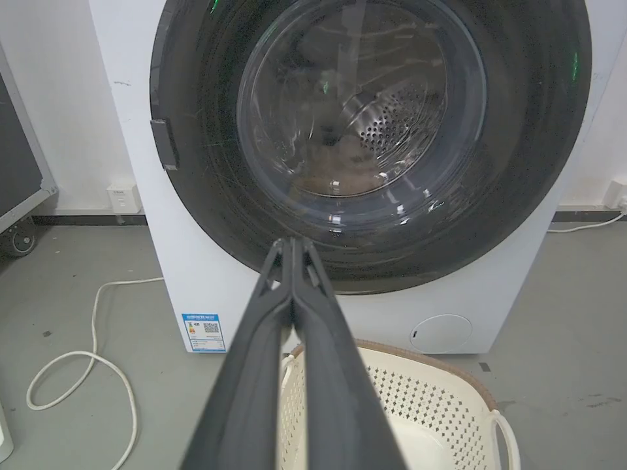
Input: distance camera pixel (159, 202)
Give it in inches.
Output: 18.0 in
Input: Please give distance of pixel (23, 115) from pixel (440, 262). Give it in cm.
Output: 122.0 cm
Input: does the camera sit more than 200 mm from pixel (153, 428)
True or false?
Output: true
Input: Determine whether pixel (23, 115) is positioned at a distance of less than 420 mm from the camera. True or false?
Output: false
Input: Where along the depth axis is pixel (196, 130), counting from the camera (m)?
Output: 0.386 m
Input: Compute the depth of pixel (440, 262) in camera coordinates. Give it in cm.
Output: 46.2 cm
